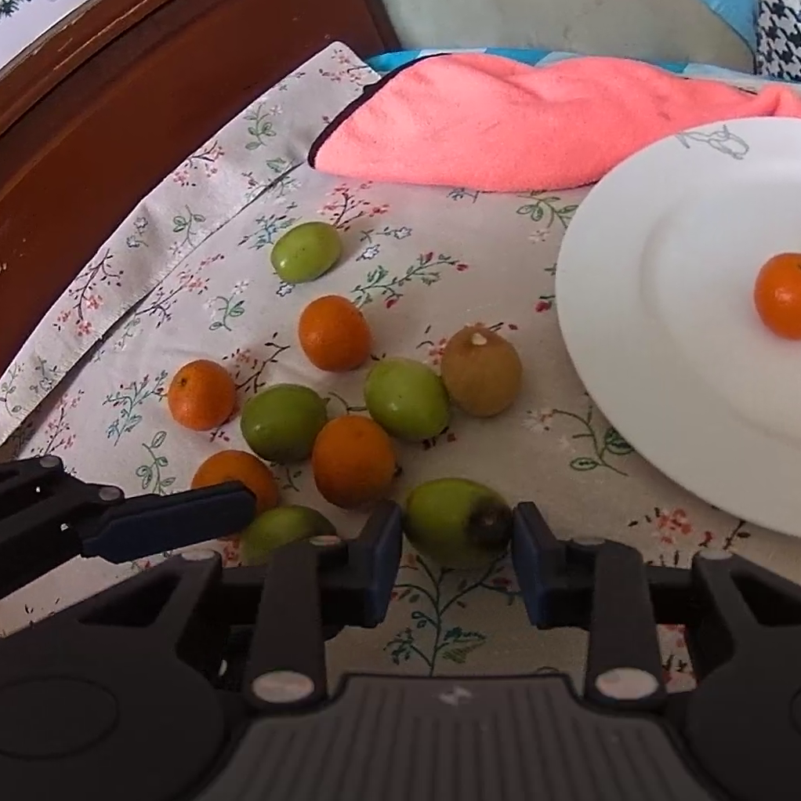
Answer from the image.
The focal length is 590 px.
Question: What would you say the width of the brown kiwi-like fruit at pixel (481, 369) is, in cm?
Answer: 3.1 cm

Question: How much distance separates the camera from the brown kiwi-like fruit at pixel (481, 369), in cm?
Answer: 19.4 cm

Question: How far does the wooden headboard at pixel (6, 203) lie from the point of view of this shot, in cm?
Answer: 29.3 cm

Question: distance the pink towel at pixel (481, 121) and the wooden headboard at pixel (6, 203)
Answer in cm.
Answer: 31.4 cm

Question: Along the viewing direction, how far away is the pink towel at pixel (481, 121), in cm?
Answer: 29.0 cm

